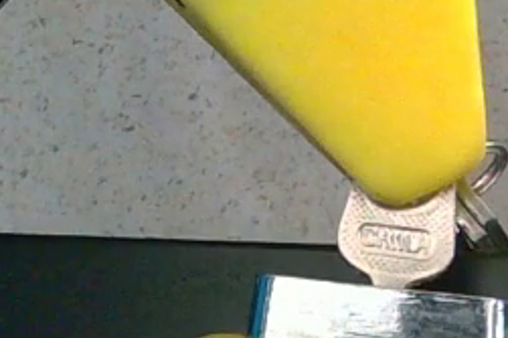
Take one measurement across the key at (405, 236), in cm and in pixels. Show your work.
Real span ≈ 1.4 cm
Endpoints: (339, 236), (454, 236)
Span in pixels = 454 − 339 = 115 px
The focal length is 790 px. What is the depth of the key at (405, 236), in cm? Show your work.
Distance from the camera = focal length × real span ÷ span in pixels = 790 × 1.4 ÷ 115 = 9.6 cm
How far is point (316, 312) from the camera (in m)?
0.088
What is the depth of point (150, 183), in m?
0.332
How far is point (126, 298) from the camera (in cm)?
11.5
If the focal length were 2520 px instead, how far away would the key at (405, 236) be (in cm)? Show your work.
Distance from the camera = focal length × real span ÷ span in pixels = 2520 × 1.4 ÷ 115 = 30.7 cm
